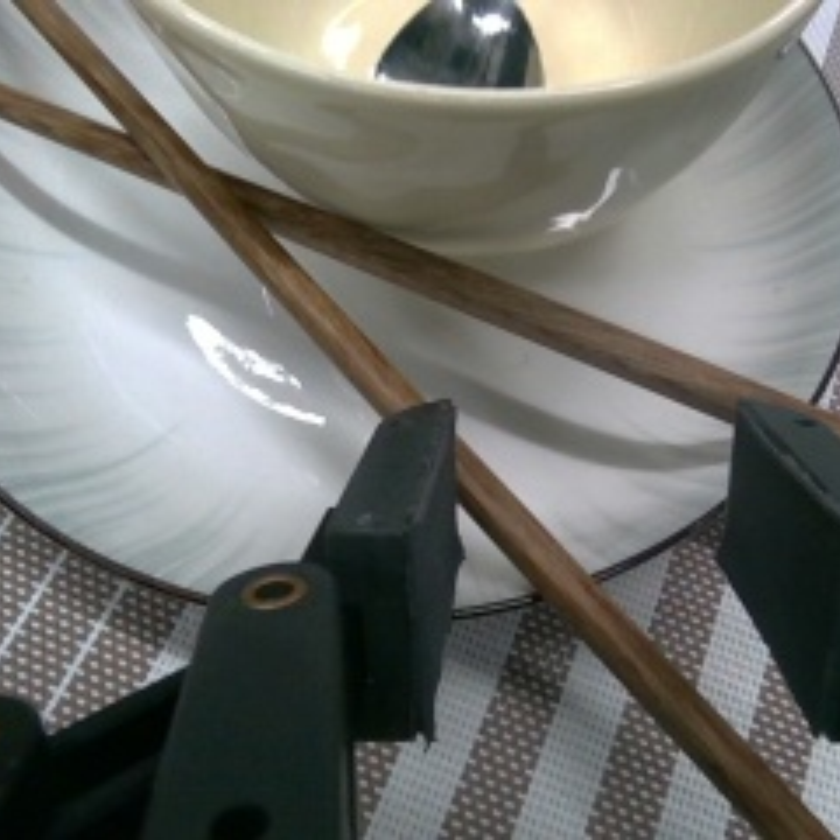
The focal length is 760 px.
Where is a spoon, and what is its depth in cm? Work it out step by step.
Position in the image: (463, 43)
Opposite edges: (390, 43), (533, 43)
Apparent size = 533 − 390 = 143 px
True size ≈ 2.9 cm
Distance from the camera = focal length × true size ÷ apparent size = 760 × 2.9 ÷ 143 = 15.4 cm
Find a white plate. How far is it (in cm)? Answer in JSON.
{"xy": [124, 386], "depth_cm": 14.0}
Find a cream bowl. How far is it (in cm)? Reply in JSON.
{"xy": [474, 169], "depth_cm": 10.4}
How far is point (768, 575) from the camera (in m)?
0.086
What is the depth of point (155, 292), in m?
0.151
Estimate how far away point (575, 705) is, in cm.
13.5
